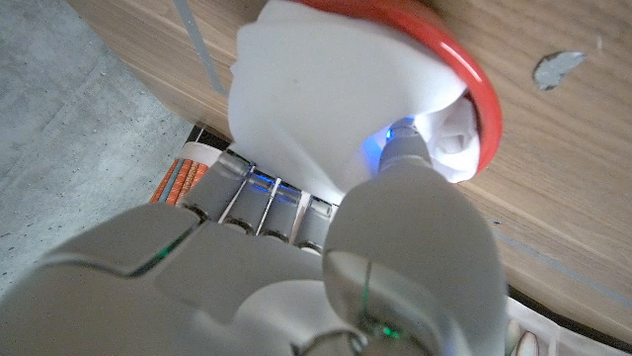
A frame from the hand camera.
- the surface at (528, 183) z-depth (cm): 19.8
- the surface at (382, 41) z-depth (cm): 7.8
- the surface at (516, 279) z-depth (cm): 45.5
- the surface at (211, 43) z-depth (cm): 23.2
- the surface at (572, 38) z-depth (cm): 10.3
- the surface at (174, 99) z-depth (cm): 44.8
